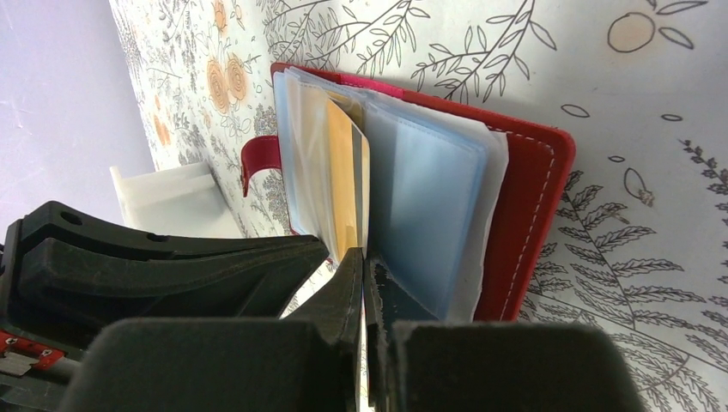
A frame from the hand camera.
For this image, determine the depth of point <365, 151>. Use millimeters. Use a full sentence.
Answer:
From the lens, point <365, 151> is about 128 mm away.
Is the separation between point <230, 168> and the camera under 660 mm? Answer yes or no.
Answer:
yes
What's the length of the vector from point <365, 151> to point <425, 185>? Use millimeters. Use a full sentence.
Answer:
The distance separating point <365, 151> and point <425, 185> is roughly 25 mm.
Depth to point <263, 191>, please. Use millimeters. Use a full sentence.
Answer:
In this image, the depth of point <263, 191> is roughly 269 mm.
